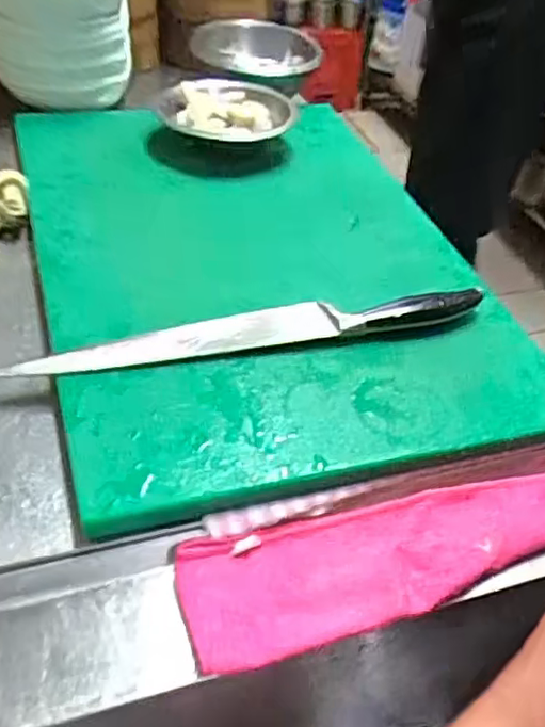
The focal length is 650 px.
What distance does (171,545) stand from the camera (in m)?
0.406

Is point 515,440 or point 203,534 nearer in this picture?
point 203,534

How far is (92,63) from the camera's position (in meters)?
0.836

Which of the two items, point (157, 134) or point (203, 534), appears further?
point (157, 134)

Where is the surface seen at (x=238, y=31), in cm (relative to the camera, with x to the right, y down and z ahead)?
(-4.1, -41.2, 92.7)

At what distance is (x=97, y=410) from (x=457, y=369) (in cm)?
27.7

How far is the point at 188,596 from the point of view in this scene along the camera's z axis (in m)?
0.382

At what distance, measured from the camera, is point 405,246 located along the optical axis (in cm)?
70.0

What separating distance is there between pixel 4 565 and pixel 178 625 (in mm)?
110

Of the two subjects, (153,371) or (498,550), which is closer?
(498,550)

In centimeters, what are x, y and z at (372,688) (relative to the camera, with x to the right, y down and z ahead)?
(9.5, 30.9, 57.5)

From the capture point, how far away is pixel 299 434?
45.1 cm

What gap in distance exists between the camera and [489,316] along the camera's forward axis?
568mm

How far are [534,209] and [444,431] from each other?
1.878 m

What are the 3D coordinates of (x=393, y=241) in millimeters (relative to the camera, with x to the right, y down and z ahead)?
(125, -121, 701)

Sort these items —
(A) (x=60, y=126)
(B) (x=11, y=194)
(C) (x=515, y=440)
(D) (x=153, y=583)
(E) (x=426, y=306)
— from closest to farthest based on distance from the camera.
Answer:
(D) (x=153, y=583) < (C) (x=515, y=440) < (E) (x=426, y=306) < (B) (x=11, y=194) < (A) (x=60, y=126)

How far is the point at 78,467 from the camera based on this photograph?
41.4 centimetres

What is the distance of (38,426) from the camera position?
462 millimetres

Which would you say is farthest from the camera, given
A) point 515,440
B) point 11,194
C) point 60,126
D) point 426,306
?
point 60,126

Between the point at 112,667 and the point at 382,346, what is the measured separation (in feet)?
1.033

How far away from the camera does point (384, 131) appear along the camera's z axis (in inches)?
105.81

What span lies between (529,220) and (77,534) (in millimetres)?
2081

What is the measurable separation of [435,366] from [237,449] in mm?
185
